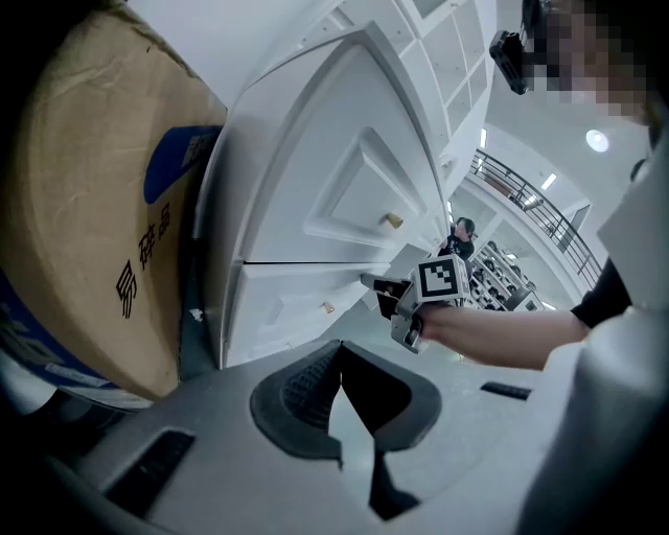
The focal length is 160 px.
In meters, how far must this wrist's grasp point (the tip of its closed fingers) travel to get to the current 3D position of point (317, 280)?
0.152

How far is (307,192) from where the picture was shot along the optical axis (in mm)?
135

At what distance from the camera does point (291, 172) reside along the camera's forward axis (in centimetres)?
11.2

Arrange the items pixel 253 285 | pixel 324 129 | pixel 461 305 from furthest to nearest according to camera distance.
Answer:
pixel 461 305
pixel 253 285
pixel 324 129

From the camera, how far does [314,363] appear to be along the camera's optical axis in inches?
3.03

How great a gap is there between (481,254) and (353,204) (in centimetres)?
462.7

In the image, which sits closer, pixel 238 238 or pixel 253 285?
pixel 238 238

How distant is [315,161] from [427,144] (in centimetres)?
16.3

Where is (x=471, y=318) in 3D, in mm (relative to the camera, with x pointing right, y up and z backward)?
(195, -76, -179)

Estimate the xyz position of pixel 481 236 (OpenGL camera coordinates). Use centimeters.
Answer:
(351.4, 70.5, -299.5)

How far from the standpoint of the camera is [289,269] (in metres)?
0.196

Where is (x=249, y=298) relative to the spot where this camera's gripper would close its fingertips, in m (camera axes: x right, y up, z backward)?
(-0.120, 0.011, -0.076)

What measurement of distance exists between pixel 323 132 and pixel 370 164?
69 mm

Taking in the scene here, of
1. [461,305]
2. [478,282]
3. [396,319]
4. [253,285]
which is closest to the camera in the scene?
[253,285]

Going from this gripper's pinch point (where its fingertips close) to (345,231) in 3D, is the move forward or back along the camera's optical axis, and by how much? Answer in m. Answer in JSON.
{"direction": "forward", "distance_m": 0.102}

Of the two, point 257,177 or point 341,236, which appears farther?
point 341,236

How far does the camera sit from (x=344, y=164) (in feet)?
0.440

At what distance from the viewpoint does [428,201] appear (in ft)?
0.971

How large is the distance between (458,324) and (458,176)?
2560 mm

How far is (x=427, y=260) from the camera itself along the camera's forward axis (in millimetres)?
221

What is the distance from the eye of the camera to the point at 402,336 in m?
0.247

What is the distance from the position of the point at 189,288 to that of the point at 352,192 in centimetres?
72.8

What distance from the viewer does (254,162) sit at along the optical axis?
0.396 feet

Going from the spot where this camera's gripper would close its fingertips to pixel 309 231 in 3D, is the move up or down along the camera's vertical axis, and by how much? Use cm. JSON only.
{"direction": "up", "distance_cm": 9.2}

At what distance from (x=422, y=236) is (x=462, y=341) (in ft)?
1.189

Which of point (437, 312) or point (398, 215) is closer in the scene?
point (437, 312)

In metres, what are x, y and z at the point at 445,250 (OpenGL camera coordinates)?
(1.354, 0.192, -1.719)
